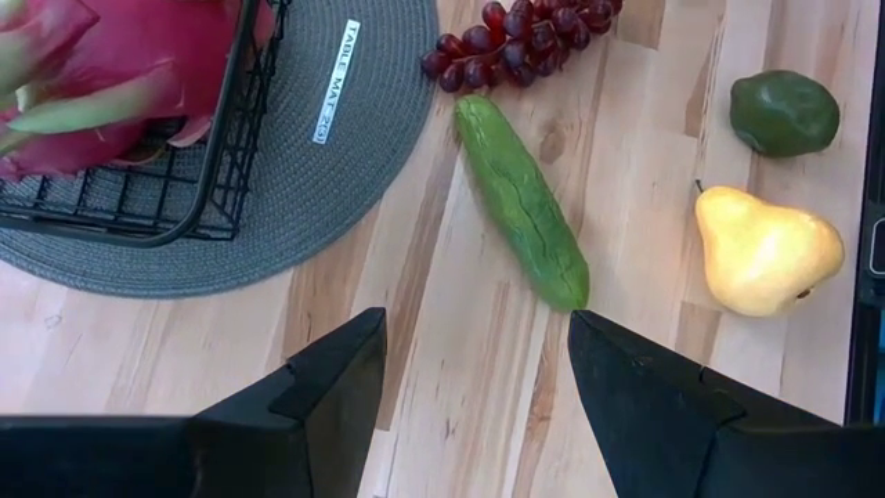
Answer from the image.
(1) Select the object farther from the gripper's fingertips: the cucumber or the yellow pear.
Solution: the yellow pear
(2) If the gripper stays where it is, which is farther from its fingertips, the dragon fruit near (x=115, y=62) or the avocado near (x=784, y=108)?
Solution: the avocado
